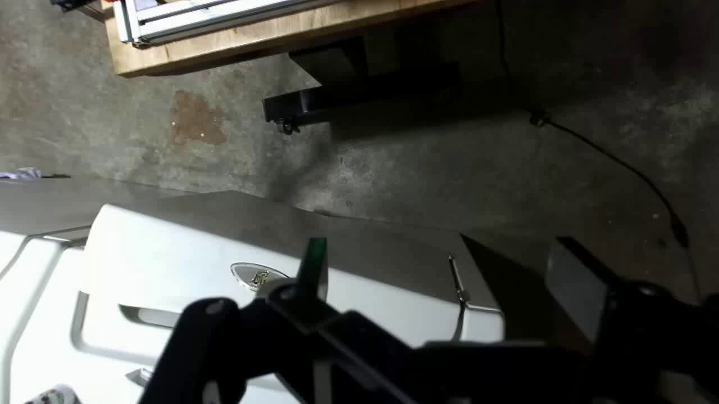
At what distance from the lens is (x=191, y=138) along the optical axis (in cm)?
154.5

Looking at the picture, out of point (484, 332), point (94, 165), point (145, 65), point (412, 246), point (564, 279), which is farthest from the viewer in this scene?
point (94, 165)

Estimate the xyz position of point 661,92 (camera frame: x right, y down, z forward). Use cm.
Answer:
(91.6, -34.5, 126.4)

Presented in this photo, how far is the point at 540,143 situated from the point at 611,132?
8.31 inches

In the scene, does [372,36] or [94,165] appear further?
[94,165]

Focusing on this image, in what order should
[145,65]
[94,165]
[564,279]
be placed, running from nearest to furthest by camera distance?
[564,279]
[145,65]
[94,165]

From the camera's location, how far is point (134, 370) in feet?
1.89

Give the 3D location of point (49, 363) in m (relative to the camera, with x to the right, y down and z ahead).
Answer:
(-0.447, 0.227, 0.590)

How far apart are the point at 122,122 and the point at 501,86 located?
4.597ft

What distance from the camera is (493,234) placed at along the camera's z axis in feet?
4.54

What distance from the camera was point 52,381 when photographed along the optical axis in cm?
58.5

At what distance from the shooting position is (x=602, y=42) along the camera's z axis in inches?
50.36

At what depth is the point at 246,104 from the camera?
4.910 ft

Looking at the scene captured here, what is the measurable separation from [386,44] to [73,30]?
121.5 cm

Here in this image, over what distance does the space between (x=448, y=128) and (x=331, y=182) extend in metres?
0.45

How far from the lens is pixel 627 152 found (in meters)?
1.29

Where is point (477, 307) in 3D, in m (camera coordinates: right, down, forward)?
(0.157, 0.141, 0.564)

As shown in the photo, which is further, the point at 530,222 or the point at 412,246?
the point at 530,222

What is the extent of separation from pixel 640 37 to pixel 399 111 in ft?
2.49

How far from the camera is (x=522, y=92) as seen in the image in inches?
52.47

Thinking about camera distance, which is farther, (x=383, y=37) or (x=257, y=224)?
(x=383, y=37)

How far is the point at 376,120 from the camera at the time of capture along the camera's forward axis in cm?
142.2

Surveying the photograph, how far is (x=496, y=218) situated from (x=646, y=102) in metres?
0.57
